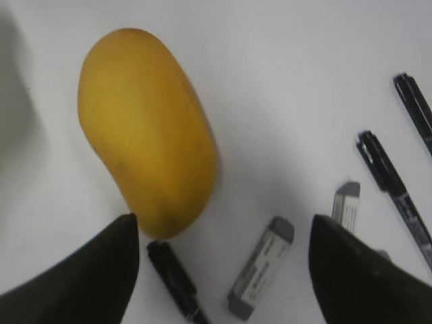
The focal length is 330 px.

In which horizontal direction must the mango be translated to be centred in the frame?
right
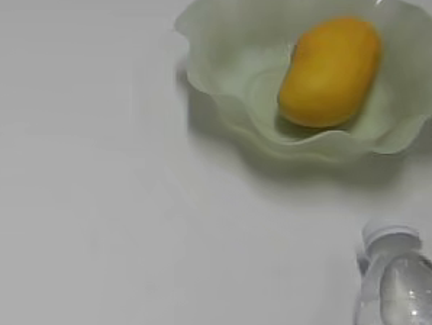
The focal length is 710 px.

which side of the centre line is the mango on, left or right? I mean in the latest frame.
right
